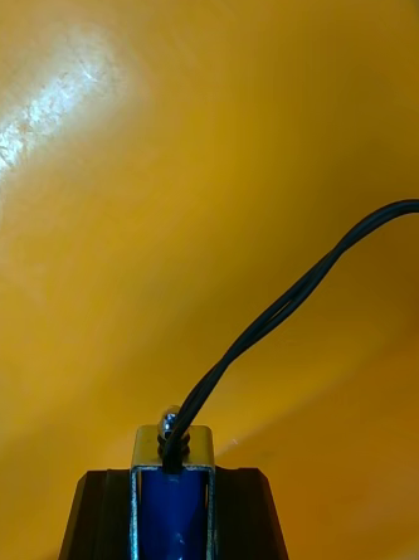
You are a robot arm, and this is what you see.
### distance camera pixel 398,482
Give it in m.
That's 0.14 m.

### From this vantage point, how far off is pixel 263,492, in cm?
9 cm, roughly.

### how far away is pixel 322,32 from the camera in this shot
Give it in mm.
Close to 143 mm.

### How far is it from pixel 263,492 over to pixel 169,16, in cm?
Around 13 cm.

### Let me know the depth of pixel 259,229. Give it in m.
About 0.16 m from the camera.

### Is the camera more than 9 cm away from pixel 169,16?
yes

